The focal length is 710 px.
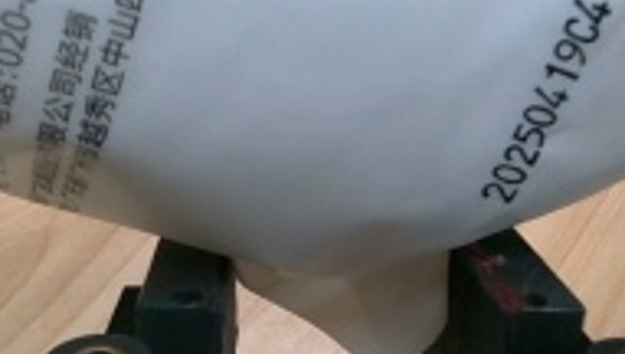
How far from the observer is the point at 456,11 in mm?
64

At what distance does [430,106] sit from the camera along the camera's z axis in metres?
0.066

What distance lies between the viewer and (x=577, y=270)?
0.748ft

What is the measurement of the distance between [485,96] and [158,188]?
0.032 meters

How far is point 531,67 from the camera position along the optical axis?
0.219 ft

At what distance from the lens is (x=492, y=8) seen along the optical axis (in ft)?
0.210

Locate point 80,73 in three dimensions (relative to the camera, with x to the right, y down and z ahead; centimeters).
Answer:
(-2.0, -0.9, 5.9)

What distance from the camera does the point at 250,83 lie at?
6.2 centimetres

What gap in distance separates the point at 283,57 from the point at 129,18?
0.013m

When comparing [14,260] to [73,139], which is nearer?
[73,139]

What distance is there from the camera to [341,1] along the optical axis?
0.061m

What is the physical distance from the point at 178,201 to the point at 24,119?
1.6cm

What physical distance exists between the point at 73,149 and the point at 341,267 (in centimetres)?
3.2

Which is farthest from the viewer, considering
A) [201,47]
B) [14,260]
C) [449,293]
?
[14,260]

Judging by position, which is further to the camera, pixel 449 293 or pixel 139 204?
pixel 449 293

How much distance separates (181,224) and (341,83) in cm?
2.2

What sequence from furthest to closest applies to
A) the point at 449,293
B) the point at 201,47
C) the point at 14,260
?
the point at 14,260 > the point at 449,293 > the point at 201,47

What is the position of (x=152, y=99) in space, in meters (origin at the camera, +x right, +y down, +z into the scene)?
(-0.014, -0.007, 0.061)

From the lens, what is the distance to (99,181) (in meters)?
0.066

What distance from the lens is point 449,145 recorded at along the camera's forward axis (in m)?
0.069

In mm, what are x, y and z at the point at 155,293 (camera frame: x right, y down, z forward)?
(-17, 12, 73)

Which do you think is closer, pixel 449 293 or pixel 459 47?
pixel 459 47

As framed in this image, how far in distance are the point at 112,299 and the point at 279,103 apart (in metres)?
0.161
